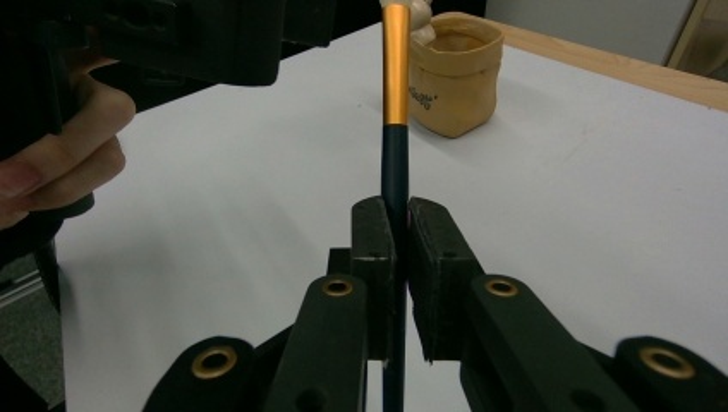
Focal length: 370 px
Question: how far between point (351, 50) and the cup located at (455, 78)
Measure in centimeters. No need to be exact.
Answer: Approximately 25 centimeters

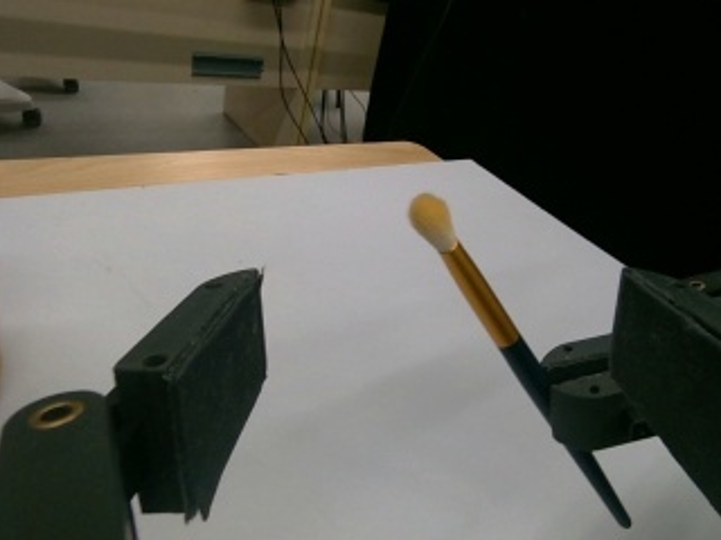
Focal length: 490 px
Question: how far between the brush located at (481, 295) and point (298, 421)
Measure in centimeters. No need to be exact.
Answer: Approximately 16 centimeters

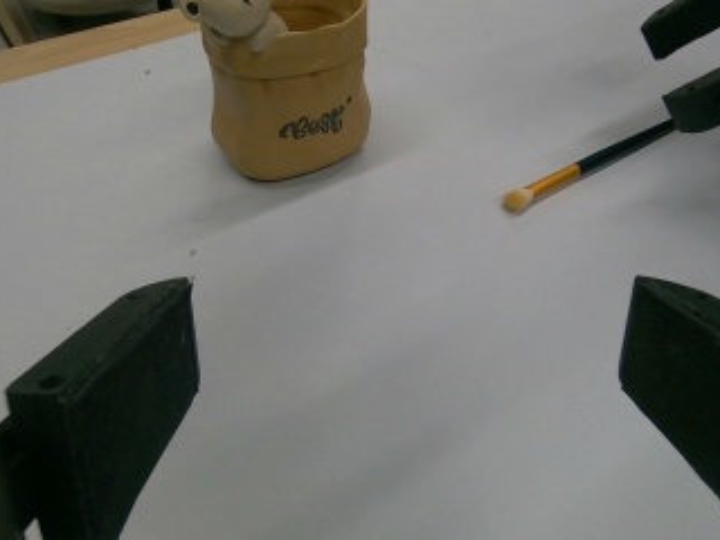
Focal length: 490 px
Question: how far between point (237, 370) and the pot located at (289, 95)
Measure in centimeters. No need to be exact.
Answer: Approximately 12 centimeters

